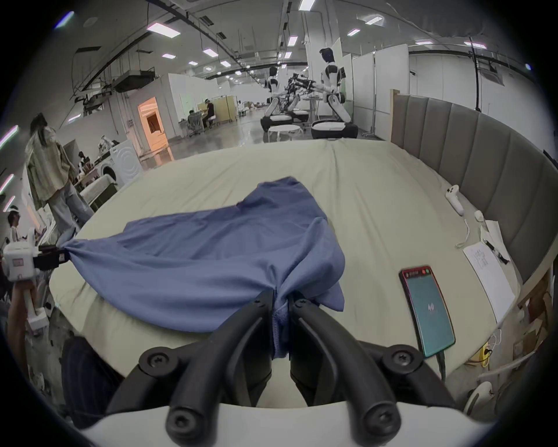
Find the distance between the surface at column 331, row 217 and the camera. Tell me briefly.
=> 0.36 metres, roughly.
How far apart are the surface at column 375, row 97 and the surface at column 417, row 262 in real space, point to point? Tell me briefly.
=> Somewhere around 3.48 metres.
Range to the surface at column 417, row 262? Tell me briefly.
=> 0.24 metres.
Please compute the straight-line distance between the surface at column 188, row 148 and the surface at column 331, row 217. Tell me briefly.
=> Around 4.87 metres.
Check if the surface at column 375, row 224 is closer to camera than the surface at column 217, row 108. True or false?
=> True
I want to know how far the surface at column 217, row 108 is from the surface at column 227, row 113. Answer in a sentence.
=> They're about 0.58 metres apart.
